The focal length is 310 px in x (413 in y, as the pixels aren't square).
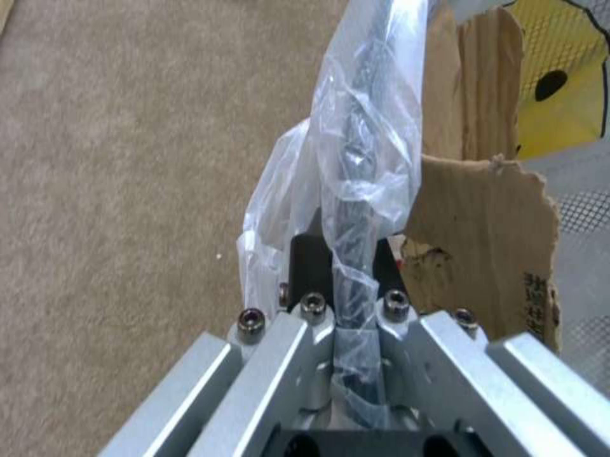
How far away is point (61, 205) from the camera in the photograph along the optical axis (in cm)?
38.2

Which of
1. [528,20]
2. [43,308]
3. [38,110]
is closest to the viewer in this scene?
[528,20]

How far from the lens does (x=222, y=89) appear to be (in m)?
0.47

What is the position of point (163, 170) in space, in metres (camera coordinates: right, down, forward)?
(-0.190, -0.062, 0.417)

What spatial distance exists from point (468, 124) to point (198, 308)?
1.060 ft

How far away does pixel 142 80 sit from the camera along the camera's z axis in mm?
457

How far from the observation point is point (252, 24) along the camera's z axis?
525mm

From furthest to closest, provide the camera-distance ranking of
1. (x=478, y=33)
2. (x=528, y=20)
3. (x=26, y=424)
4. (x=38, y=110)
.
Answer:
(x=38, y=110), (x=26, y=424), (x=528, y=20), (x=478, y=33)

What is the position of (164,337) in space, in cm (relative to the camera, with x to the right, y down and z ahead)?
(-16.0, 9.1, 35.4)

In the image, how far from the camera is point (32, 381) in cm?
32.2

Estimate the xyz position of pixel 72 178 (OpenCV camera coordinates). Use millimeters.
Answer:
(-299, -51, 395)

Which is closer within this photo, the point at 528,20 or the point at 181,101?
the point at 528,20

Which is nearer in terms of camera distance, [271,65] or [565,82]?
[565,82]

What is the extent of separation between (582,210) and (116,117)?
1.679 feet

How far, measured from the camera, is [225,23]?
517mm

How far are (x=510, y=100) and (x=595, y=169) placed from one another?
0.324ft

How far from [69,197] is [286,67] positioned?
0.34 metres

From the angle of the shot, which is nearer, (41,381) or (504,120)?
(504,120)

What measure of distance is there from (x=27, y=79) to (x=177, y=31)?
0.21m

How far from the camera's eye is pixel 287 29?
0.53 meters

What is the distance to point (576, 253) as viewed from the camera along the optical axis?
201mm

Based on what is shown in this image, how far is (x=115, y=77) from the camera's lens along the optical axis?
45.2cm

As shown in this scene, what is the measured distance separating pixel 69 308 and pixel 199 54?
1.066 ft
